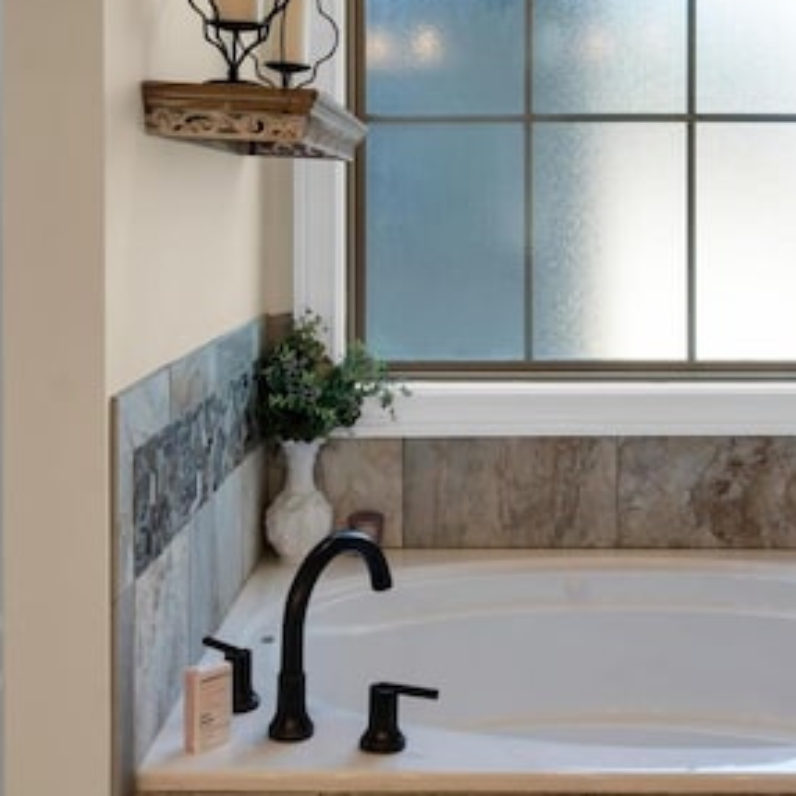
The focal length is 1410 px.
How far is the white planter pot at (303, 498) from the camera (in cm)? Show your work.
Opposite edges: (291, 441), (291, 571)
Physical size ≈ 23.5 cm
Size in pixels = 571 - 441 = 130 px
Distance = focal length · physical size / size in pixels = 1410 · 23.5 / 130 = 254.9 cm
